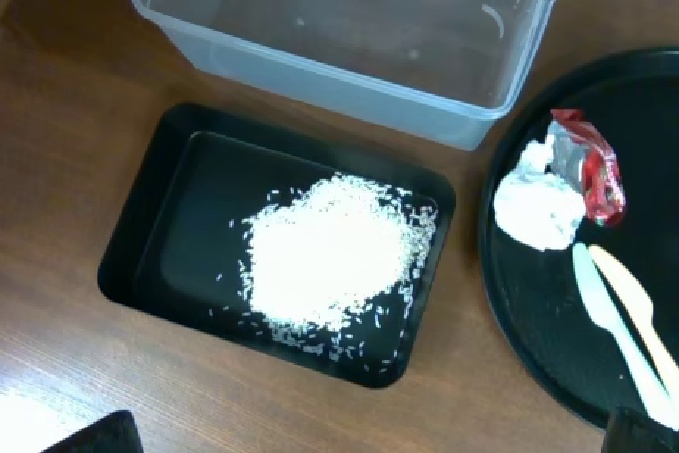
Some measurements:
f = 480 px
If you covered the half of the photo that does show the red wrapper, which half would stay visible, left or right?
Left
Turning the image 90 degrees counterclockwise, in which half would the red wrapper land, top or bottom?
Top
